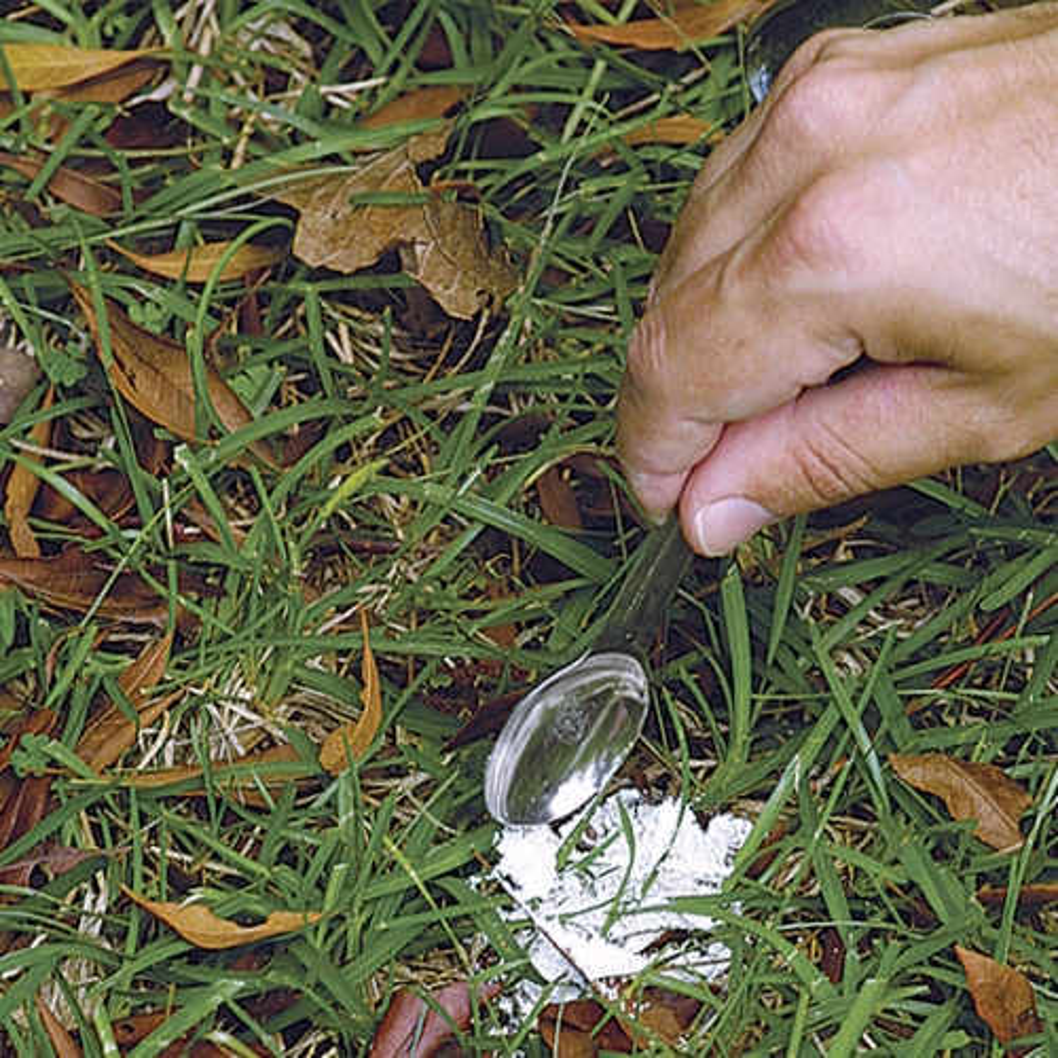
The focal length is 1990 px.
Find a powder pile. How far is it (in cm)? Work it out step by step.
Pixel: (618, 887)
Endpoints: (508, 913), (731, 866)
Span in pixels = √((731 − 508)² + (913 − 866)²) = 228 px
Actual span ≈ 5.2 cm
Depth = focal length × actual span ÷ span in pixels = 1990 × 5.2 ÷ 228 = 45.4 cm
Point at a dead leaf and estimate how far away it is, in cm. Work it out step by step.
Pixel: (400, 225)
Endpoints: (295, 183), (517, 280)
Span in pixels = √((517 − 295)² + (280 − 183)²) = 242 px
Actual span ≈ 6.2 cm
Depth = focal length × actual span ÷ span in pixels = 1990 × 6.2 ÷ 242 = 51.0 cm
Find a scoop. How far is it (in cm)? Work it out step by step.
Pixel: (587, 699)
Endpoints: (513, 824), (682, 534)
Span in pixels = √((682 − 513)² + (824 − 534)²) = 336 px
Actual span ≈ 7.7 cm
Depth = focal length × actual span ÷ span in pixels = 1990 × 7.7 ÷ 336 = 45.6 cm
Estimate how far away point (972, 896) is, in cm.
45.0
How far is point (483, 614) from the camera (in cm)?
48.5
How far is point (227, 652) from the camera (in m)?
0.472
